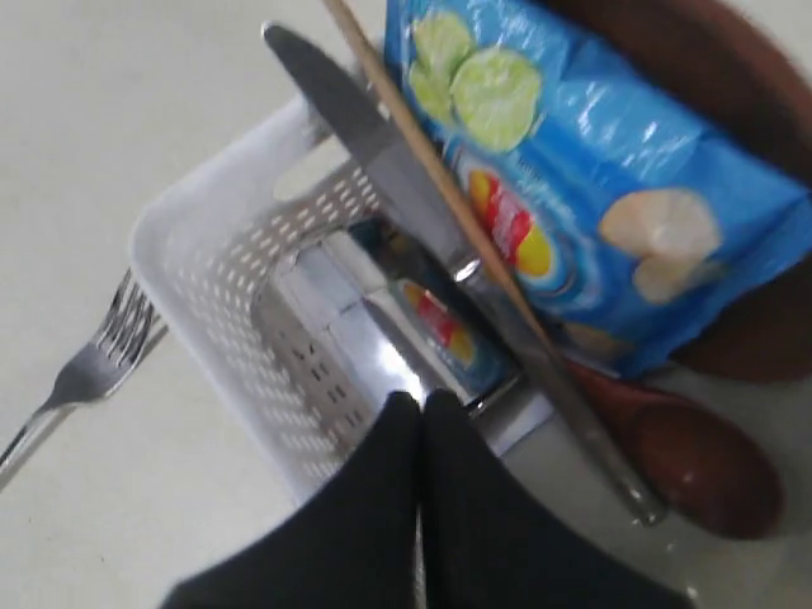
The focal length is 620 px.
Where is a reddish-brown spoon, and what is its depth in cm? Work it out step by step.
Position in the image: (698, 459)
Opposite edges: (644, 475), (701, 410)
Apparent size = √((701 - 644)² + (475 - 410)²) = 86 px
True size ≈ 3.0 cm
Distance from the camera = focal length × true size / apparent size = 620 × 3.0 / 86 = 21.6 cm
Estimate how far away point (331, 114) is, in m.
0.20
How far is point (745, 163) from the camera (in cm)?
13.8
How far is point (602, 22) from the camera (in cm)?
15.7
